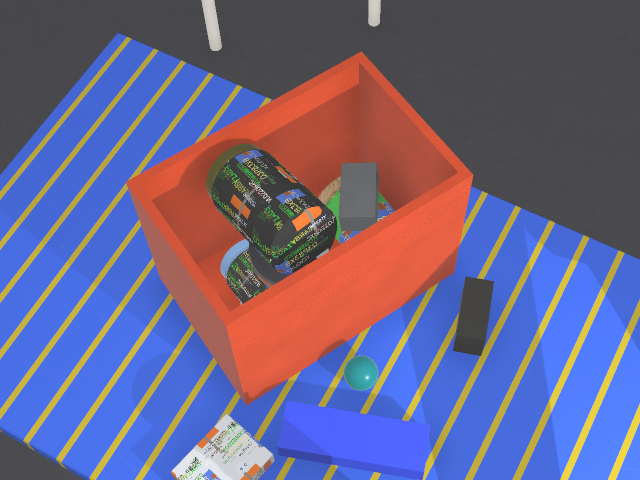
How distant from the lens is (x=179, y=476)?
3.594 ft

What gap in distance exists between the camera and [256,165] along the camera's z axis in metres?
1.06

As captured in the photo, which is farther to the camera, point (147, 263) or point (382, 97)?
point (147, 263)

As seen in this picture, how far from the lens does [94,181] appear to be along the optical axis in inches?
51.78

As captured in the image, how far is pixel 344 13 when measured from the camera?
2.42 m

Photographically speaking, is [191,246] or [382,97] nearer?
[382,97]

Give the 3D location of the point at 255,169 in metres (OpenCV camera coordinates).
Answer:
(-0.067, -0.074, 1.055)

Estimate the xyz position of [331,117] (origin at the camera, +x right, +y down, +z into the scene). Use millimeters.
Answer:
(13, -142, 1175)

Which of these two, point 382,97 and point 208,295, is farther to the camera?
point 382,97

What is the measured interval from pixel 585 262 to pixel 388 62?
47.40 inches

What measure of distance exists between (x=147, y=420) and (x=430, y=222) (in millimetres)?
395

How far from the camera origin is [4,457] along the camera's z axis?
6.263 feet

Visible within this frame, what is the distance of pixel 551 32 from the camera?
237.9 cm

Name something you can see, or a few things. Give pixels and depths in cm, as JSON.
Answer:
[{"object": "box", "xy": [225, 455], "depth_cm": 110.6}, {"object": "jar", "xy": [271, 208], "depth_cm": 101.7}]

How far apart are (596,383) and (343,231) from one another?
13.41 inches

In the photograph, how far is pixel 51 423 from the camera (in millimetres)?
1156

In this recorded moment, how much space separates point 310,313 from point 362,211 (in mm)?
150

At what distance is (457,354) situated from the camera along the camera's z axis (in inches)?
46.63
